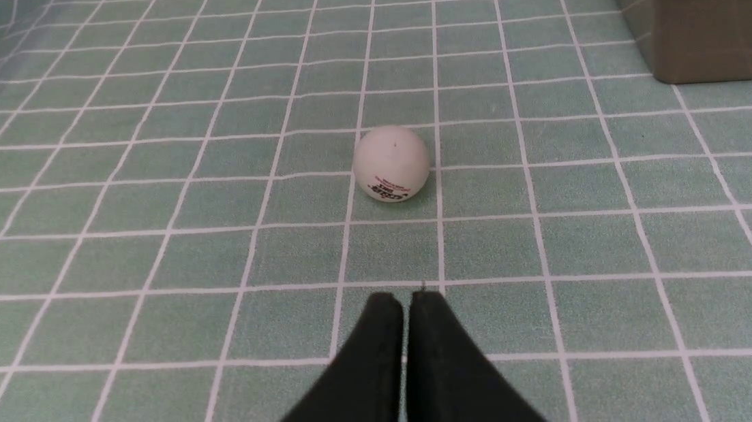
How wide must the gripper open to fit around the ball seen at <390, 154>? Answer in a sentence. The true width of the ball seen at <390, 154> is 40 millimeters.
Find the depth of the box. Answer in a sentence. The box sits 345 millimeters from the camera.
How far into the scene is the ball seen at <390, 154>, counting from the camera? Answer in a sentence. Seen from the camera, the ball seen at <390, 154> lies at a depth of 308 millimeters.
